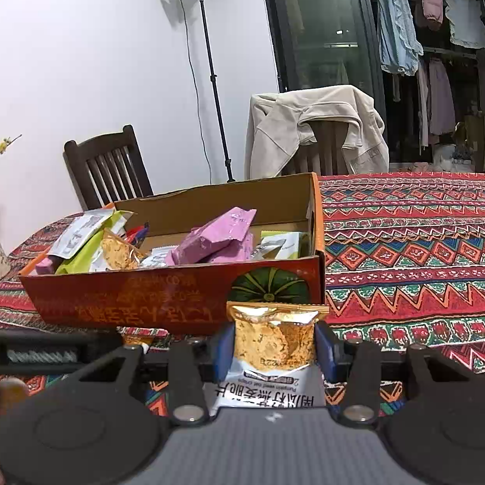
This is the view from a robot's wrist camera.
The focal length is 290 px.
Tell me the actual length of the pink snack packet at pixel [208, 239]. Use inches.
3.5in
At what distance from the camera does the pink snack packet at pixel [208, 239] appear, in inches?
9.2in
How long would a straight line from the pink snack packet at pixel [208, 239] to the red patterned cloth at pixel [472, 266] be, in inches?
10.6in
